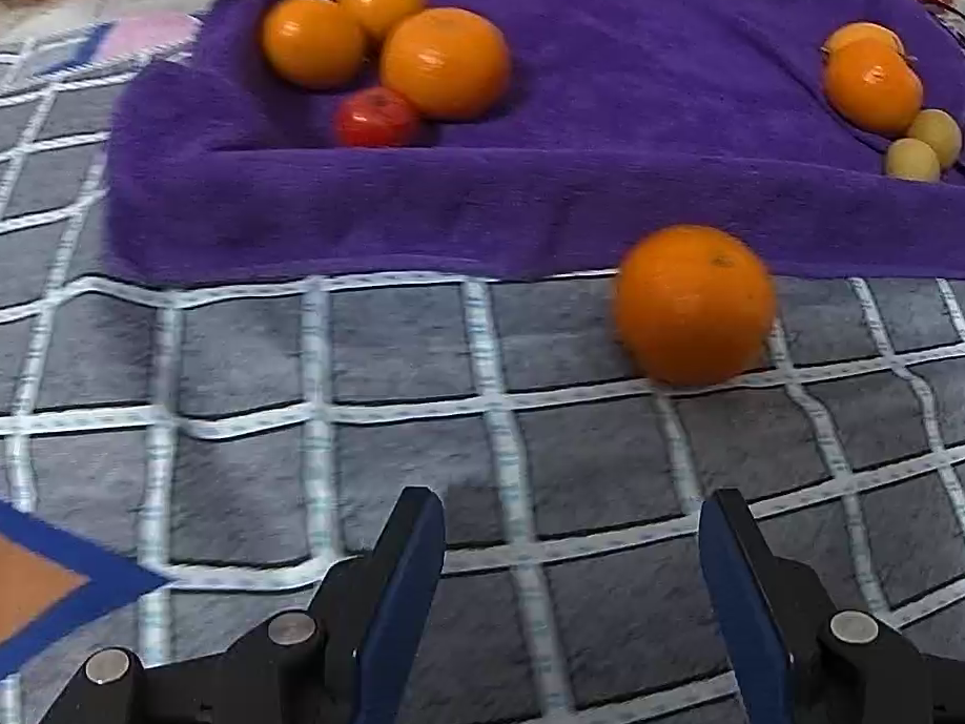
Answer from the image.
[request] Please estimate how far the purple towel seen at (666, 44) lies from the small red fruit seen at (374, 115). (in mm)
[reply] Just about 146 mm.
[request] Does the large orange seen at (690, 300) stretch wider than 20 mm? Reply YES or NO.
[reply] YES
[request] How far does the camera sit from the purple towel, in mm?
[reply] 260 mm.
